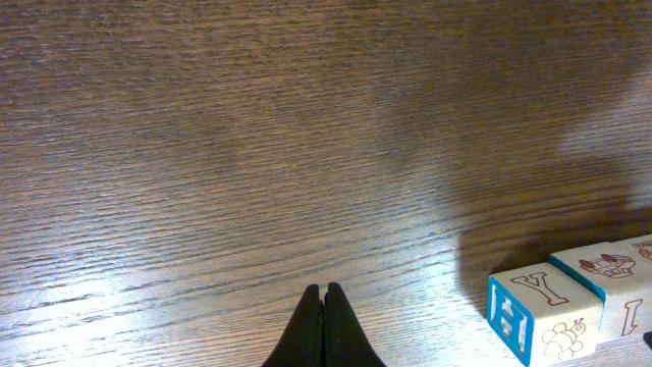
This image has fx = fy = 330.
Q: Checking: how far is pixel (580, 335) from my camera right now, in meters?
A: Estimated at 0.136 meters.
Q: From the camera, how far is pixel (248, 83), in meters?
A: 0.113 meters from the camera.
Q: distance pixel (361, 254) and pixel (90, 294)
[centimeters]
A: My estimate is 11.0 centimeters.
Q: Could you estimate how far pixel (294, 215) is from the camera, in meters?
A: Maybe 0.132 meters.
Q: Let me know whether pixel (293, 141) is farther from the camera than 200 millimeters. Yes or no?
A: no
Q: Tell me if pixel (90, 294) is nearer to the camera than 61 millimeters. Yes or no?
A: no
